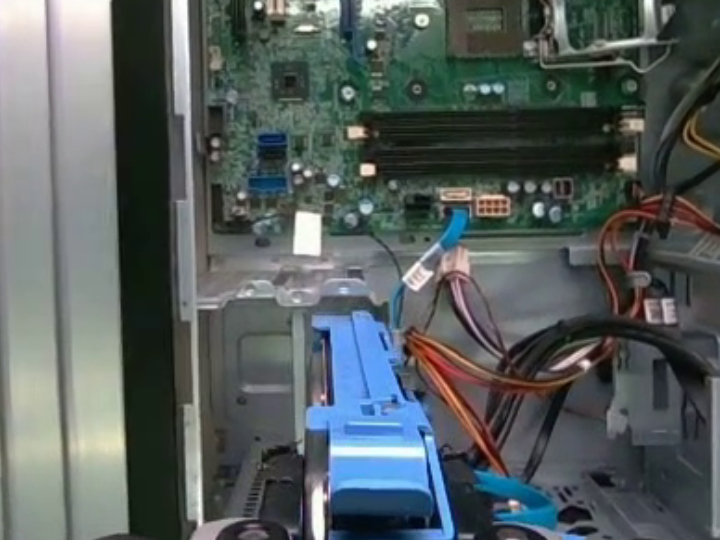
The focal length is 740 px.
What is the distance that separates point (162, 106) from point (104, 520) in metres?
0.298

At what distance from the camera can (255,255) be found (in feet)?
1.382

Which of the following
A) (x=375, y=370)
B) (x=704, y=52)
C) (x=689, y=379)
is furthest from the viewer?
(x=704, y=52)

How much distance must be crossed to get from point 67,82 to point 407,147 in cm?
20.7

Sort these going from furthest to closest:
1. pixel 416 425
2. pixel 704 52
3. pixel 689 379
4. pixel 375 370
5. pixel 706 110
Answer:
pixel 706 110
pixel 704 52
pixel 689 379
pixel 375 370
pixel 416 425

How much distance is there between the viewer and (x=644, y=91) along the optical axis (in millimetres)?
422

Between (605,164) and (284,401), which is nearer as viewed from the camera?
(605,164)

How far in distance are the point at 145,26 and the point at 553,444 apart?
33.1 centimetres

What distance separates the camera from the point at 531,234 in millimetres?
429

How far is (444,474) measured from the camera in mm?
139

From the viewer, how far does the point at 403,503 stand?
0.122 metres

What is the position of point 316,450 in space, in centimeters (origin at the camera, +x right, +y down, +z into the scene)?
(-0.8, 3.4, 14.1)

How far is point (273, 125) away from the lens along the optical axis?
410 millimetres

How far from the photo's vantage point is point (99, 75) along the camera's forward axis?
1.387 ft

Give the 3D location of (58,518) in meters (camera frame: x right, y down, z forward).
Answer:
(-0.185, 0.153, 0.448)

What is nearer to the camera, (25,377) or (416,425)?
(416,425)

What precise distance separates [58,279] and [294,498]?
0.351 meters

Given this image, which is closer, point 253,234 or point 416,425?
point 416,425

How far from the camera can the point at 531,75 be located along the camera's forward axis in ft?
1.348

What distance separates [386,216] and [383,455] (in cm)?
29.4

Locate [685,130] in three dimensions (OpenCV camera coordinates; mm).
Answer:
(172, -74, 396)

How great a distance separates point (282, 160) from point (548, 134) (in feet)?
0.486

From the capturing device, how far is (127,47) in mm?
254
